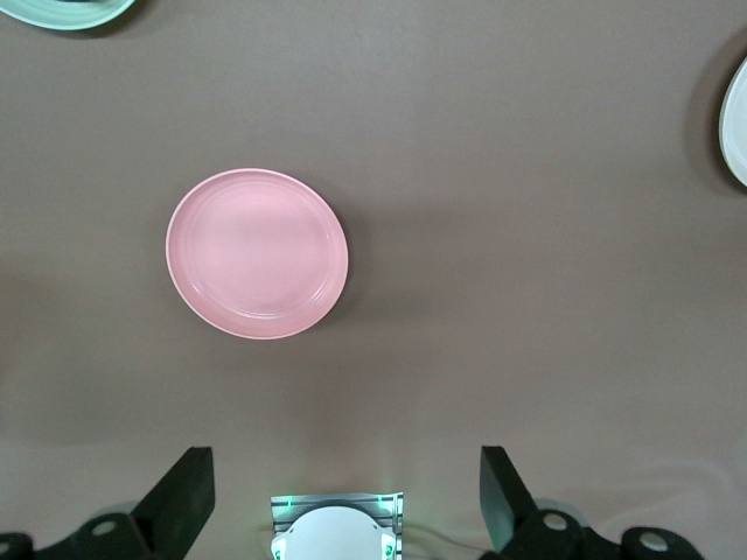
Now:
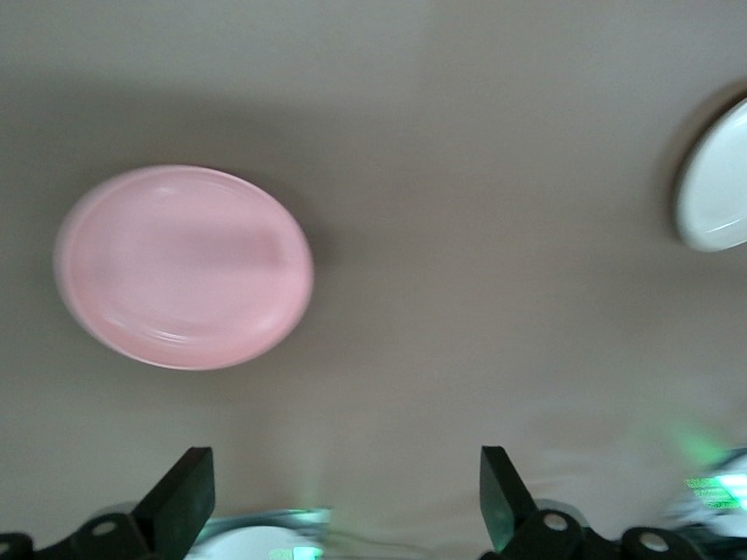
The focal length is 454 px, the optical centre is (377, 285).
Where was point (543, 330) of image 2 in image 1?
[598, 302]
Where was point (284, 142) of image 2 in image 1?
[314, 142]
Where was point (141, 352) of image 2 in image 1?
[223, 326]
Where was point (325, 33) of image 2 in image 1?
[333, 52]
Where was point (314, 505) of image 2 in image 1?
[391, 492]
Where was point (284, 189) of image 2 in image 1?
[319, 181]
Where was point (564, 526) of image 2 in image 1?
on the gripper
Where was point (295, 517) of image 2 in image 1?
[373, 504]
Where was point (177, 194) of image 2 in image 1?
[239, 192]
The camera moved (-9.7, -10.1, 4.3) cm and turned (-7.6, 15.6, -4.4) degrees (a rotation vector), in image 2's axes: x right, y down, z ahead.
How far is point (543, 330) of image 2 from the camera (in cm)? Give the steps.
Same point in image 1: (598, 302)
Lens distortion: small
Without the rotation = (598, 302) rotated by (7.6, -15.6, 4.4) degrees = (461, 253)
Shift in x = 461 - 543 = -82 px
Pixels from centre = 461 - 377 = 84 px
Depth = (focal length * move right - pixels from centre * move ahead) / shift = (454 * (-9.7) - 84 * 4.3) / (-82) = (-4403.8 - 361.2) / (-82) = -4765 / (-82) = 58.1 cm
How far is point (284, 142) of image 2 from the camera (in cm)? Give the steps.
Same point in image 1: (314, 142)
Lens distortion: small
Without the rotation = (314, 142) rotated by (7.6, -15.6, 4.4) degrees = (188, 47)
Shift in x = 188 - 284 = -96 px
Pixels from centre = 188 - 377 = -189 px
Depth = (focal length * move right - pixels from centre * move ahead) / shift = (454 * (-9.7) - (-189) * 4.3) / (-96) = (-4403.8 - (-812.7)) / (-96) = -3591.1 / (-96) = 37.4 cm
